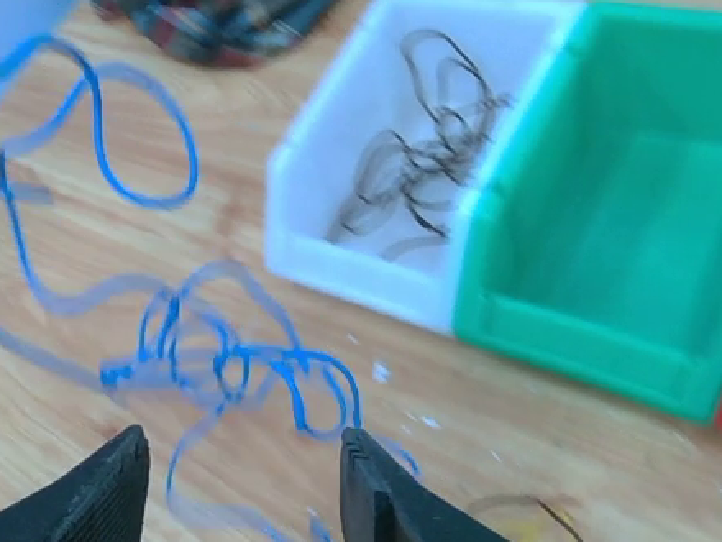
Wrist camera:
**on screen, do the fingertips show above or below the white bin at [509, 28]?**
Below.

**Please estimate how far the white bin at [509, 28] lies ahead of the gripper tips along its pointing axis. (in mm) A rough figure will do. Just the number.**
304

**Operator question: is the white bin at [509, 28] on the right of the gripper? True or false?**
True.

